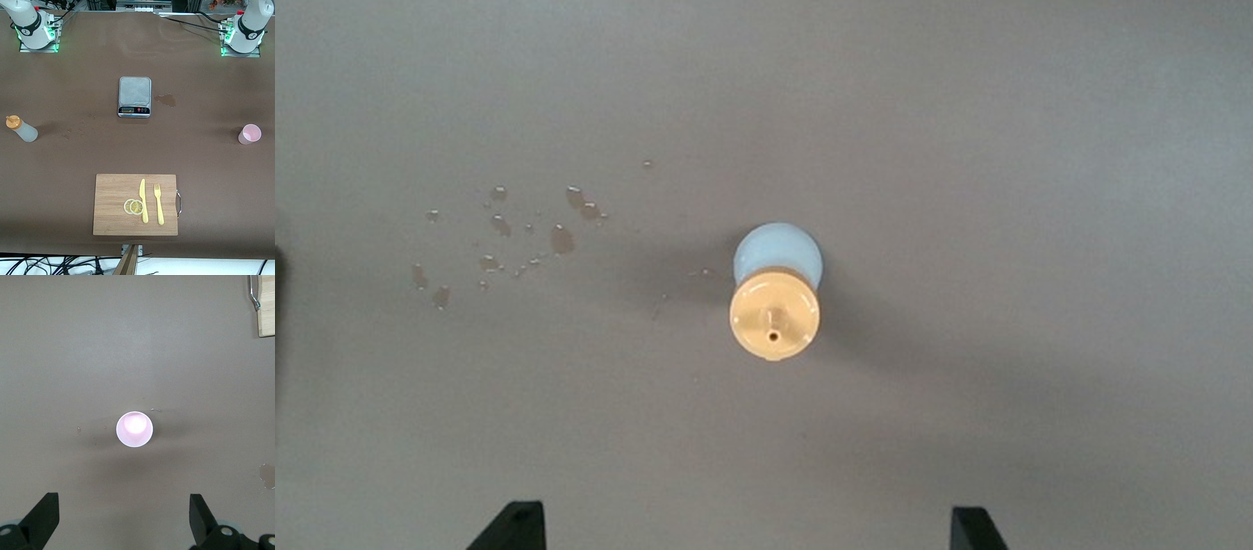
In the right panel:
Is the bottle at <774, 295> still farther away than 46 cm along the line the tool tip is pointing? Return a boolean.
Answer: False
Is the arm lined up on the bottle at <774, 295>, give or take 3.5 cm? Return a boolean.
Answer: True
